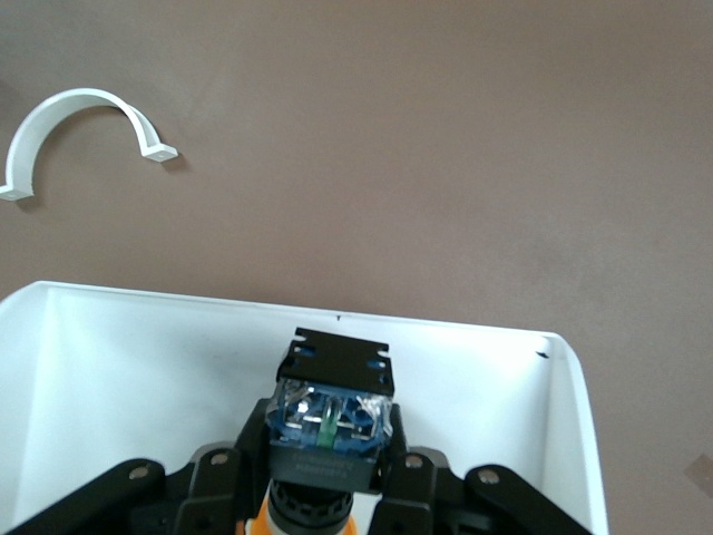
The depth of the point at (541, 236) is thirty-nine centimetres.
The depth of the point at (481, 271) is forty centimetres.
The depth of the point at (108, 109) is forty-seven centimetres.
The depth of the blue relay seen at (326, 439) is thirteen centimetres.
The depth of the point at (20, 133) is forty-six centimetres.
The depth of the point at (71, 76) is forty-eight centimetres.
